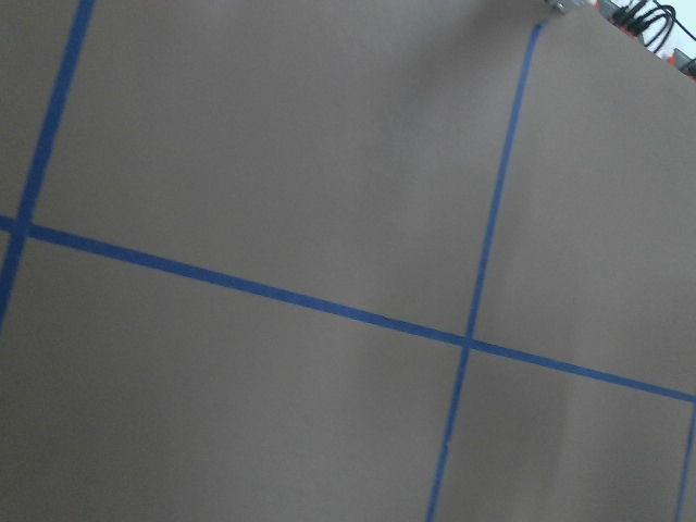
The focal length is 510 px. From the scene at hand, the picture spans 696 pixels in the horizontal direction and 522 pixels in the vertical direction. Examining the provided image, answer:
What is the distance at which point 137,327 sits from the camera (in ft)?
1.28

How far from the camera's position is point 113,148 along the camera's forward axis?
379 mm

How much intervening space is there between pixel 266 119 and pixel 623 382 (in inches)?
20.53

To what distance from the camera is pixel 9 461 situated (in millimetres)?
358

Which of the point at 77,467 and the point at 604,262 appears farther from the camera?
the point at 604,262

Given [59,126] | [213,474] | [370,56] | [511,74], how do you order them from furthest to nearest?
[511,74] → [370,56] → [213,474] → [59,126]

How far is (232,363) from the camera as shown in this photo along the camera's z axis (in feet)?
1.38

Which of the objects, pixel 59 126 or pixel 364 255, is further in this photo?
pixel 364 255

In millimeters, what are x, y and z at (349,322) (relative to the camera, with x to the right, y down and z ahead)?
(1, 54, 464)

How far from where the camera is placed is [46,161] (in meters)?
0.36

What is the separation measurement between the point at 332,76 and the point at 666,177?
462mm

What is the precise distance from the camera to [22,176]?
1.168 feet

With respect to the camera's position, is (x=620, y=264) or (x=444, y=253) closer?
(x=444, y=253)

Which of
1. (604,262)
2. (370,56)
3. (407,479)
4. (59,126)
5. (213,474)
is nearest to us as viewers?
(59,126)

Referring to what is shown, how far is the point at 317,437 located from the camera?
0.45 metres

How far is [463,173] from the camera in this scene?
511 millimetres

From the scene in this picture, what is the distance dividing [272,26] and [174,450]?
358mm

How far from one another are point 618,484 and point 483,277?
33.1 cm

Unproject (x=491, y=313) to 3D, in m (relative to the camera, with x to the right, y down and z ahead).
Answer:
(0.149, 0.052, 0.531)

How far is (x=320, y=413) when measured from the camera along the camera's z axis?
17.92 inches

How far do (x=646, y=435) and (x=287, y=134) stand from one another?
0.58 meters

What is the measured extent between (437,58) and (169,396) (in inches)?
15.49

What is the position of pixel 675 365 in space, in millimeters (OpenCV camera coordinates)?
(427, 133, 658)
